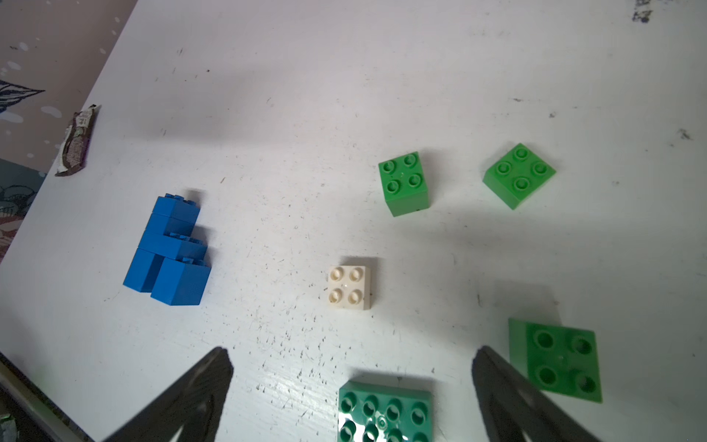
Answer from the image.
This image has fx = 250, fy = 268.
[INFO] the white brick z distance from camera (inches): 7.8
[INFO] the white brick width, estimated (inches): 1.4
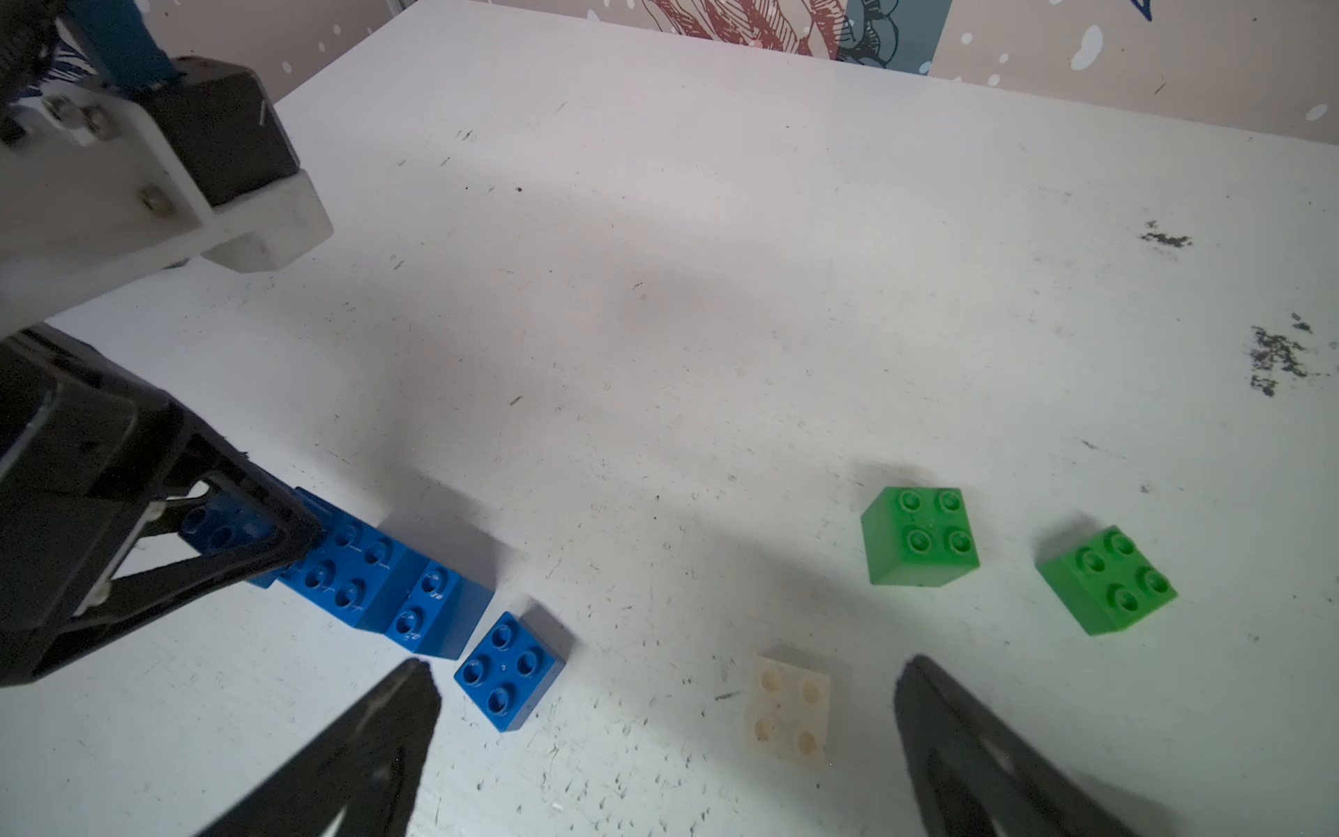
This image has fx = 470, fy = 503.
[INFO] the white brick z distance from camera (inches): 7.3
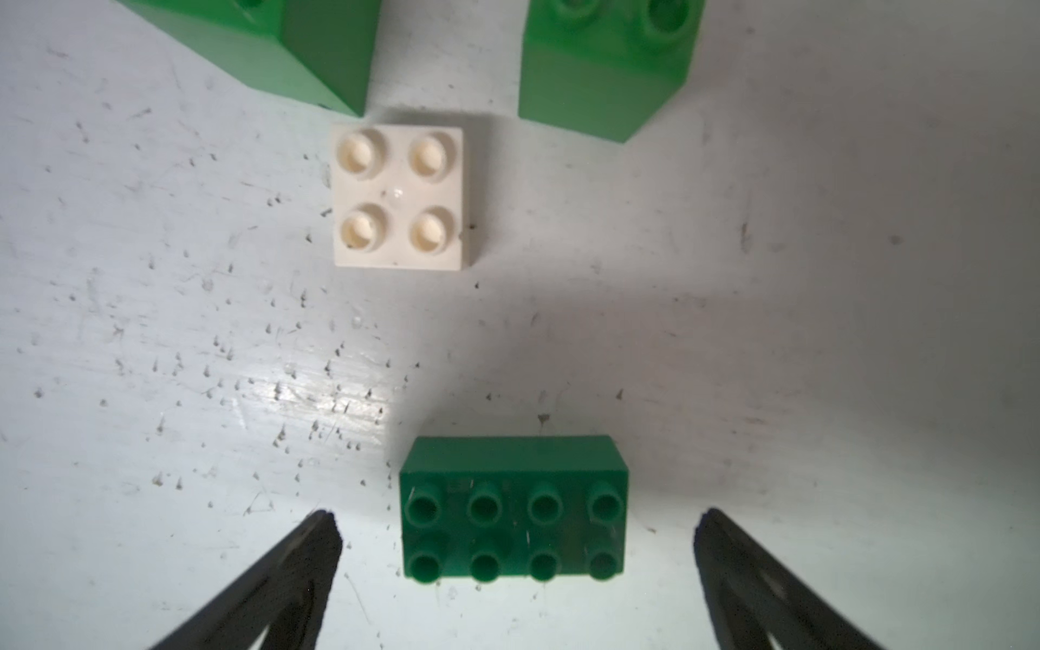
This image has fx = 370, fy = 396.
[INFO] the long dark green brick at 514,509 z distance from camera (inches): 3.9
